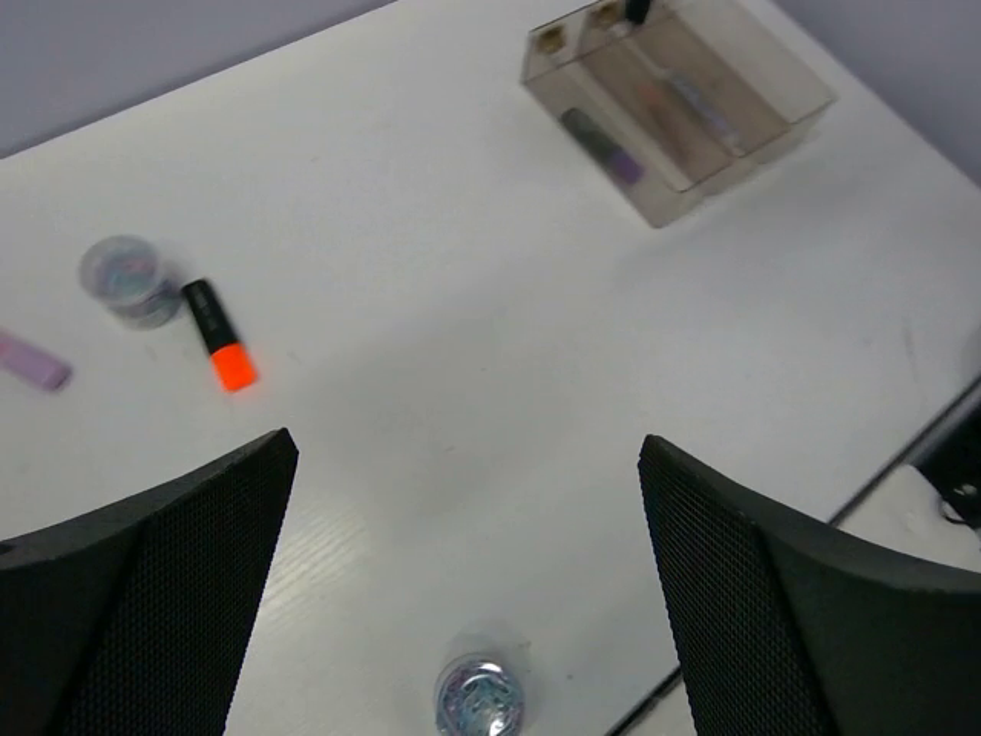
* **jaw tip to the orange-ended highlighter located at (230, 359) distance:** 39.8 centimetres
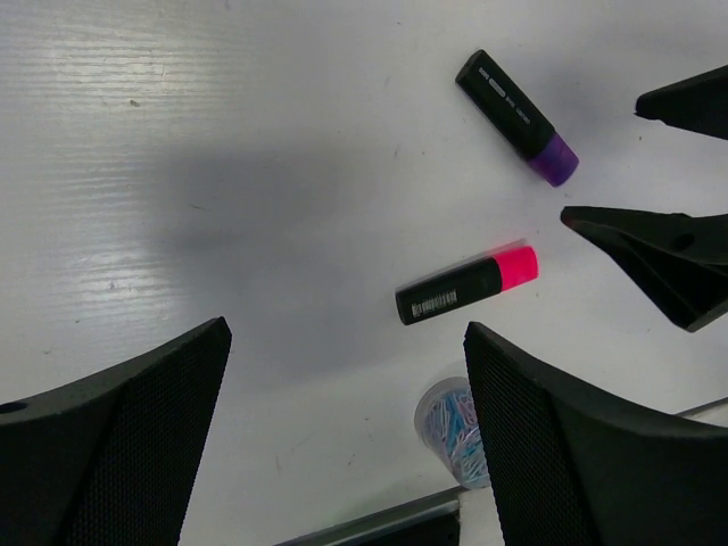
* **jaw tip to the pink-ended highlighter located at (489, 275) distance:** 17.8 centimetres
